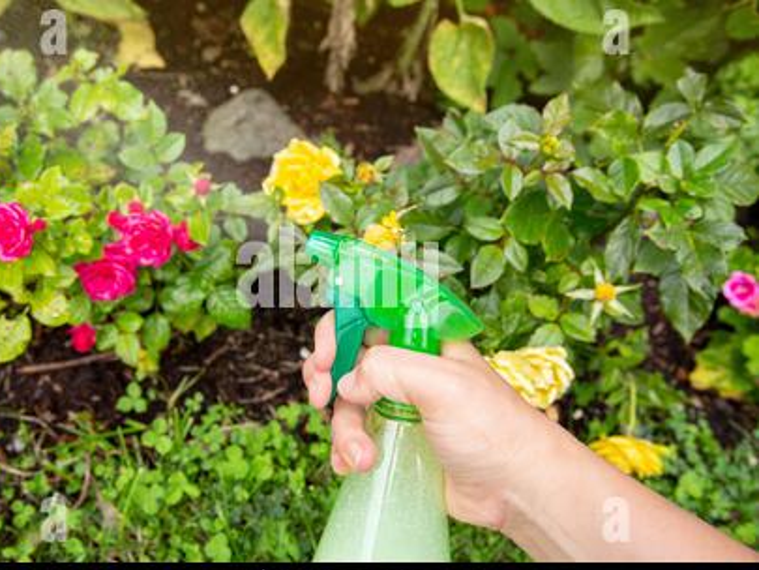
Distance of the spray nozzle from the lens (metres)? Around 0.789 meters
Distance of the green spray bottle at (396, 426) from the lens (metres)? Around 0.854 meters
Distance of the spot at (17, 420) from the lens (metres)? Around 1.227 meters
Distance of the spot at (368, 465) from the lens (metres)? Around 0.836 meters
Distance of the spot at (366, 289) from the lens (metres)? Around 0.792 meters
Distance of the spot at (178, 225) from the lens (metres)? Around 1.119 meters
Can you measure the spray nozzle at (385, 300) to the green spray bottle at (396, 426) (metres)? Around 0.102 meters
